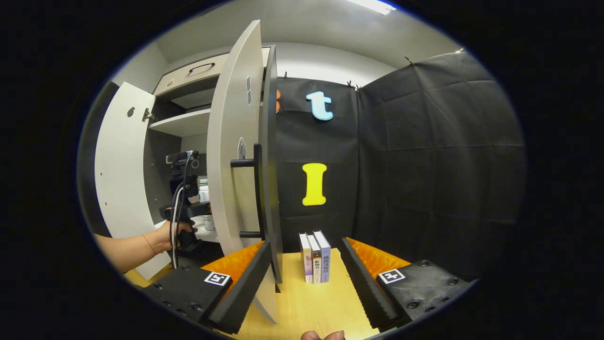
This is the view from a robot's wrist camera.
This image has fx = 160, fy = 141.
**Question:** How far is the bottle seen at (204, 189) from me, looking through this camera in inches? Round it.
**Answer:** 14 inches.

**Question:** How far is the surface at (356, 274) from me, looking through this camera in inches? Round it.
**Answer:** 3 inches.

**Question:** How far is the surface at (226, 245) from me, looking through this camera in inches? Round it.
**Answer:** 5 inches.

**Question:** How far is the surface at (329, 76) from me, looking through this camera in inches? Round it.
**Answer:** 44 inches.

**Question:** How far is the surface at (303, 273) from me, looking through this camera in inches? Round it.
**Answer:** 24 inches.

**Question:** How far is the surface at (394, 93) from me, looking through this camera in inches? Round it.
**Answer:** 29 inches.

